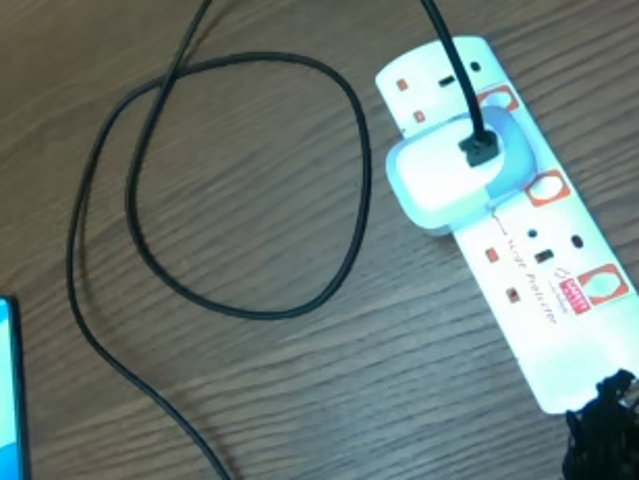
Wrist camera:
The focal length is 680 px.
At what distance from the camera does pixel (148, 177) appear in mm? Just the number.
458

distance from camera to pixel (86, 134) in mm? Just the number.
481

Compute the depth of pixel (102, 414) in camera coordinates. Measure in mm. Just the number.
438

